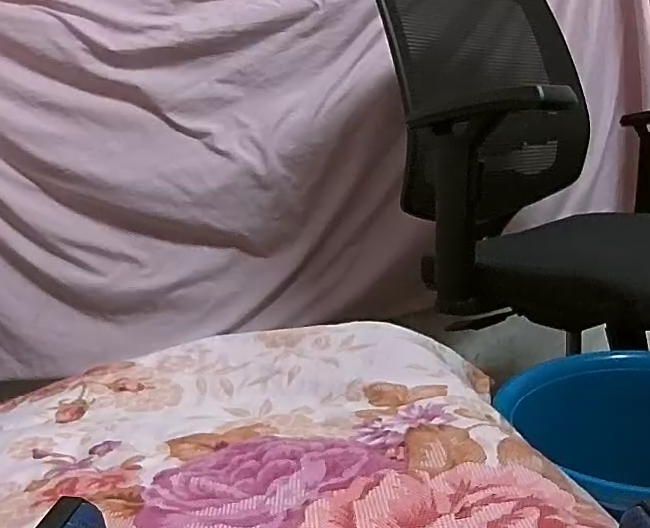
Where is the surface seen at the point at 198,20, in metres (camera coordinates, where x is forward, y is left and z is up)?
(1.202, 0.267, 0.515)

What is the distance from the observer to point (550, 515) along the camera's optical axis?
0.24 meters

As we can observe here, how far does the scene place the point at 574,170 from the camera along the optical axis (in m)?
1.13

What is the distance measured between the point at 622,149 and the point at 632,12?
1.081 feet

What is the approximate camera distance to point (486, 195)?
106.9 cm

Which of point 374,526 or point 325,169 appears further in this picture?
point 325,169

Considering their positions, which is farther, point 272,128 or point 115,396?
point 272,128

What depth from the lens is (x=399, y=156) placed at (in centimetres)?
125.7

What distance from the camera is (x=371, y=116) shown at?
48.80 inches

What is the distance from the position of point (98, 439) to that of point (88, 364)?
3.135ft

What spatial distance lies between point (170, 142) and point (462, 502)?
110.5cm

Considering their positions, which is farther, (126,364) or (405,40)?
(405,40)

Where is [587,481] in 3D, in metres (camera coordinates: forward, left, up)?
(0.331, -0.160, -0.130)

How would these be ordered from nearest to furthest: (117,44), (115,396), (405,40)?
(115,396) < (405,40) < (117,44)

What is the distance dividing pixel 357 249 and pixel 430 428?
95.7 centimetres

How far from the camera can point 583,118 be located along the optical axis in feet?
3.60

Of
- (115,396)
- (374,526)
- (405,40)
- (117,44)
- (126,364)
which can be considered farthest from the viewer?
(117,44)

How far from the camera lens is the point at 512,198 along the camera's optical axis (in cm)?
109.8

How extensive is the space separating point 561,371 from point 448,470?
0.29 metres

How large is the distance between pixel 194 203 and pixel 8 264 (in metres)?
0.44

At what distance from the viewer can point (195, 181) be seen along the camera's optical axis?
4.049 feet

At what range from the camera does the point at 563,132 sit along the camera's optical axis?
3.634 feet

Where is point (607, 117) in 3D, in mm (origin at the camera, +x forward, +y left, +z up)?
(1276, -642, 350)
